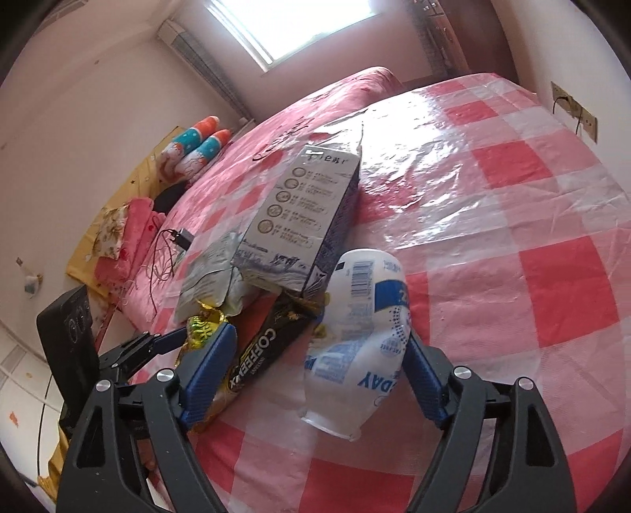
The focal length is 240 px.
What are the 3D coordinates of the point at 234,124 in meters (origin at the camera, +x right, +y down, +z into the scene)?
(-1.072, -1.752, 2.630)

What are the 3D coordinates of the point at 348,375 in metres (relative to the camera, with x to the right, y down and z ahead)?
(0.011, 0.043, 0.084)

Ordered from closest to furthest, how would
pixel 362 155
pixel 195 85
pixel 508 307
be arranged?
pixel 508 307 < pixel 362 155 < pixel 195 85

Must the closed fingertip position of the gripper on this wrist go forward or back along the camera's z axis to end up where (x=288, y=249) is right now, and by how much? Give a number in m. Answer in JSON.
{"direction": "forward", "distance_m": 0.031}

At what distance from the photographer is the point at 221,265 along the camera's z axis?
221 mm

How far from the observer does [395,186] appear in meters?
0.191

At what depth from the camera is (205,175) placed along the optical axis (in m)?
1.680

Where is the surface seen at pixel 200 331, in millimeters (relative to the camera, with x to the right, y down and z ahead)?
(-92, 54, 168)

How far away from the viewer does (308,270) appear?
0.506ft

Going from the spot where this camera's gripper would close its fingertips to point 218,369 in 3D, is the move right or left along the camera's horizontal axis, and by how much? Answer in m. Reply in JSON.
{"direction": "left", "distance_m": 0.042}

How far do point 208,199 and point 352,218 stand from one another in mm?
1042

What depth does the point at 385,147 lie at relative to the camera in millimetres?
239

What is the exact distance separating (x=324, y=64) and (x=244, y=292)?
104.02 inches

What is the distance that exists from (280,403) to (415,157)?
228 millimetres

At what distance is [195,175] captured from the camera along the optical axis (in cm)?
178.7

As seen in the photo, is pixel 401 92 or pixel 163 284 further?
pixel 401 92

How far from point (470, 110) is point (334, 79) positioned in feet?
8.148

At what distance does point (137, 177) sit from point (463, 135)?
2516 millimetres

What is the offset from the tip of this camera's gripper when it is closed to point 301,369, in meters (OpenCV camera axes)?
(-0.012, 0.031, 0.011)

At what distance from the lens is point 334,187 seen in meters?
0.177

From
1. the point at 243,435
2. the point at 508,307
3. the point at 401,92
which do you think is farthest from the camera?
the point at 401,92

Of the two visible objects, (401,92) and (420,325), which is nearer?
(420,325)

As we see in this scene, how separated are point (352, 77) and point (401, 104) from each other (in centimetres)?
117.9

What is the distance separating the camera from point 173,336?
205mm

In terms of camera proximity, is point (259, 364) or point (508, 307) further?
point (259, 364)

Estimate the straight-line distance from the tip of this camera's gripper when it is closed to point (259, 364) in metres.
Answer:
0.056

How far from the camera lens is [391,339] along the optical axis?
0.085 metres
